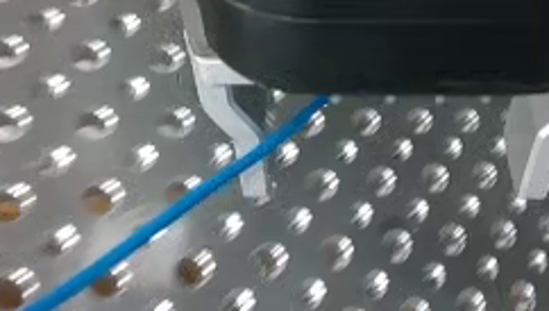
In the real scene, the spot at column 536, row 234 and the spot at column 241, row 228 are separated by 10.0 cm, point to point.
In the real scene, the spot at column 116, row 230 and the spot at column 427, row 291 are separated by 8.7 cm, point to point.
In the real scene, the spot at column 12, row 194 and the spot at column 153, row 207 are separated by 3.2 cm, point to point.
